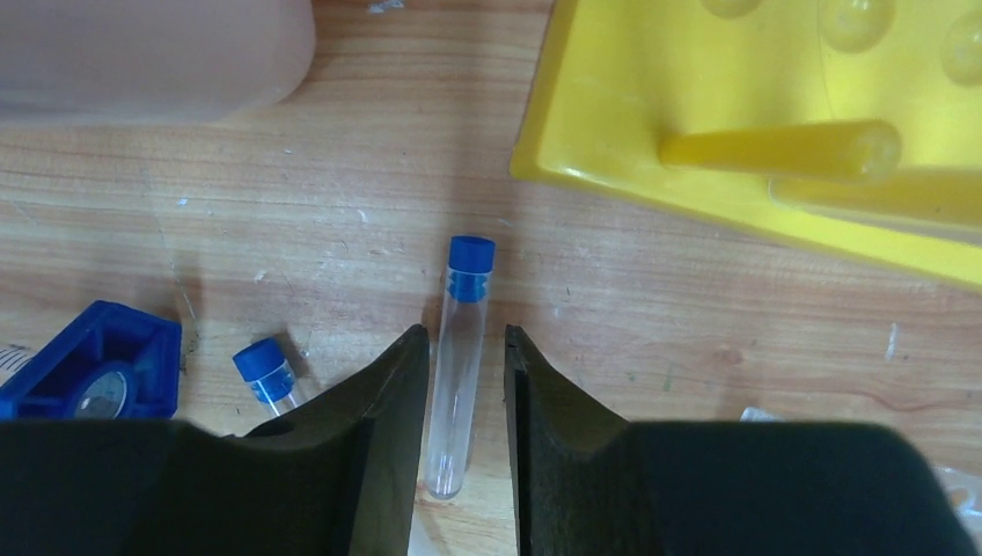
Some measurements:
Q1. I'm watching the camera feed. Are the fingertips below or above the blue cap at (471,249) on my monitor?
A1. below

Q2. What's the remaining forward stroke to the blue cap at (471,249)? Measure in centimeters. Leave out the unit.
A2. 1.4

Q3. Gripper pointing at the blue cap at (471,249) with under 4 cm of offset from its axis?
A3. yes

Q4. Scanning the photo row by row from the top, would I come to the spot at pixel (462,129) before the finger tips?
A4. yes

